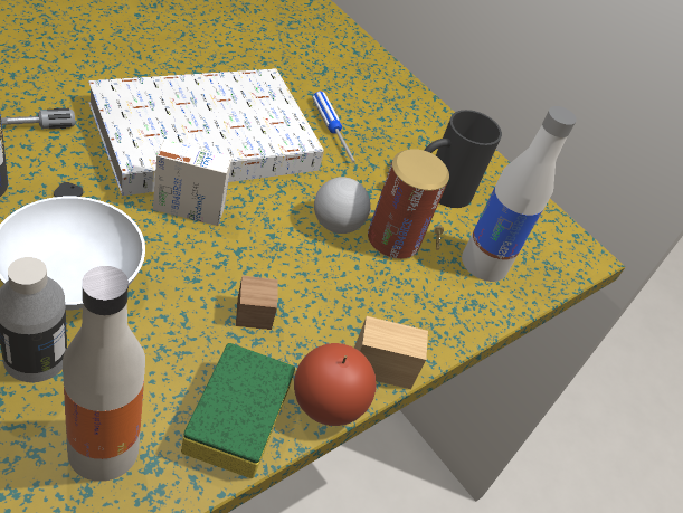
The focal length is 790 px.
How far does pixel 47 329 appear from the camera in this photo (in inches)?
27.05

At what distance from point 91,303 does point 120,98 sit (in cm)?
50.4

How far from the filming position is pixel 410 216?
0.89m

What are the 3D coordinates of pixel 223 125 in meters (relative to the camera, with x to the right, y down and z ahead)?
(-0.146, -0.162, 0.984)

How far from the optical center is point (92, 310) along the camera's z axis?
0.54 m

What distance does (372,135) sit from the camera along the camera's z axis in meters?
1.09

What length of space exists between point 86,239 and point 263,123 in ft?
0.90

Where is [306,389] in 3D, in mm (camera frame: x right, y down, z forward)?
(-32, 122, 732)

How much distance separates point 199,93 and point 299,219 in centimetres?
21.9

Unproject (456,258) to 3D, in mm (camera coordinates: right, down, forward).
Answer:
(141, 3, 967)

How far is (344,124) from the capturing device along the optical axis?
1.10 metres

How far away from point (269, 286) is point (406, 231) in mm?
179

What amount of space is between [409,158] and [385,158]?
18.8 centimetres

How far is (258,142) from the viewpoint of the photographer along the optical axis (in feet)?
3.21

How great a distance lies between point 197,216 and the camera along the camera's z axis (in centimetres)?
90.8

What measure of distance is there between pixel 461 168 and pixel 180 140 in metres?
0.34

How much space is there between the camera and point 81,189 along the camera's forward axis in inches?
35.54

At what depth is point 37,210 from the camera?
0.83 m
